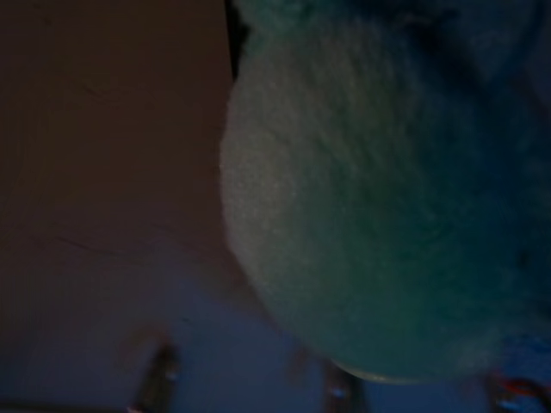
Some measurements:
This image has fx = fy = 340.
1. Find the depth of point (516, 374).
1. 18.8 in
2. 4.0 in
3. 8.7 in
2.
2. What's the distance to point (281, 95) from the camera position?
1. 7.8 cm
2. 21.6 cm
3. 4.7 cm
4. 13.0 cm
1.
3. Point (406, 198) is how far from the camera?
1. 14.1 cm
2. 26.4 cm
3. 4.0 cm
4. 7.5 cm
4.
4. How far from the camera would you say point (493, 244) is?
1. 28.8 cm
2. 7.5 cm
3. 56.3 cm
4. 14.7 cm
2.
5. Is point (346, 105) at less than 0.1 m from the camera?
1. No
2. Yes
2.
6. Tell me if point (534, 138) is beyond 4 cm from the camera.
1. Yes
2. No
1.
